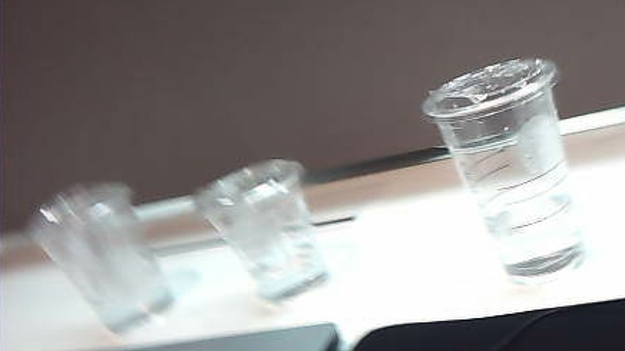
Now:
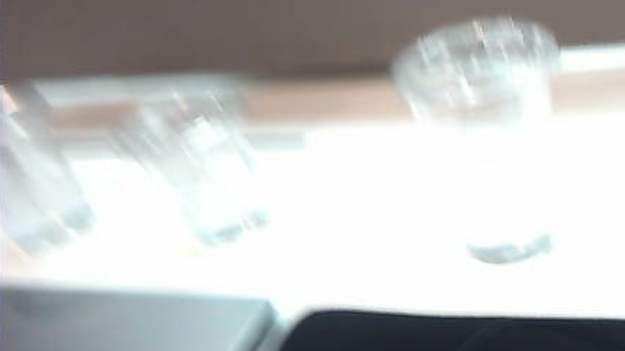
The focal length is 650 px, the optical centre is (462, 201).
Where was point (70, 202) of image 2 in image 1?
[156, 283]
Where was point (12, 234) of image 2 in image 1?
[106, 314]
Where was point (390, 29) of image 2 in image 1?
[423, 118]
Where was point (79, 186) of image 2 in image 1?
[163, 270]
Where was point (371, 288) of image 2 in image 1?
[423, 311]
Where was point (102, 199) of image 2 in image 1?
[181, 287]
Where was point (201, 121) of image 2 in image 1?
[270, 188]
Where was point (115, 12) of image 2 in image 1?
[188, 136]
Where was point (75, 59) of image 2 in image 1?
[152, 183]
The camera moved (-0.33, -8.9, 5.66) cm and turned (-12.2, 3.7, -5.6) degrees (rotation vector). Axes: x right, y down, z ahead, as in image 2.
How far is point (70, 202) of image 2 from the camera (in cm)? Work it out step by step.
In image 1: (156, 283)
Lens distortion: small
With the camera's turn undone = (156, 283) rotated by (12.2, -3.7, 5.6) degrees = (103, 111)
Shift in y = 111 - 202 = -91 px
Pixels from centre = 111 - 201 = -90 px
Depth = (focal length * move down - pixels from centre * move ahead) / shift = (650 * (-8.9) - (-90) * 5.66) / (-91) = (-5785 - (-509.4)) / (-91) = -5275.6 / (-91) = 58.0 cm
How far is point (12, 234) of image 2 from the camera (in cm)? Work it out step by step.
In image 1: (106, 314)
Lens distortion: small
With the camera's turn undone = (106, 314) rotated by (12.2, -3.7, 5.6) degrees = (50, 138)
Shift in y = 138 - 234 = -96 px
Pixels from centre = 138 - 201 = -63 px
Depth = (focal length * move down - pixels from centre * move ahead) / shift = (650 * (-8.9) - (-63) * 5.66) / (-96) = (-5785 - (-356.58)) / (-96) = -5428.42 / (-96) = 56.5 cm
